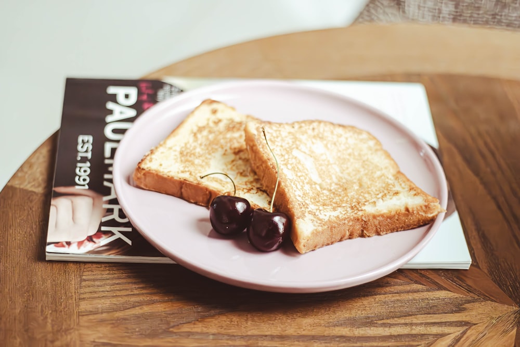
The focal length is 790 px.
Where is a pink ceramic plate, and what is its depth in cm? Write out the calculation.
Location: (285, 262)
Opposite edges: (116, 182), (443, 205)
Apparent size = sqrt((443 - 116)^2 + (205 - 182)^2) = 328 px
Physical size: about 21.0 cm
Depth = focal length * physical size / apparent size = 790 * 21.0 / 328 = 50.6 cm
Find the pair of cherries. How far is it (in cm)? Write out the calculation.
Location: (249, 219)
Opposite edges: (200, 177), (286, 238)
Apparent size = sqrt((286 - 200)^2 + (238 - 177)^2) = 105 px
Physical size: about 6.4 cm
Depth = focal length * physical size / apparent size = 790 * 6.4 / 105 = 48.2 cm
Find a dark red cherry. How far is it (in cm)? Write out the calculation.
Location: (268, 230)
Opposite edges: (251, 244), (286, 215)
Apparent size = sqrt((286 - 251)^2 + (244 - 215)^2) = 45 px
Physical size: about 2.7 cm
Depth = focal length * physical size / apparent size = 790 * 2.7 / 45 = 47.4 cm
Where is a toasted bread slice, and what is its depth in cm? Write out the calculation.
Location: (336, 183)
Opposite edges: (245, 141), (428, 222)
Apparent size = sqrt((428 - 245)^2 + (222 - 141)^2) = 200 px
Physical size: about 13.3 cm
Depth = focal length * physical size / apparent size = 790 * 13.3 / 200 = 52.5 cm
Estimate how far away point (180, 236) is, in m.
0.488
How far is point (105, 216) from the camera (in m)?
0.512
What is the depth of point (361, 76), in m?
0.675
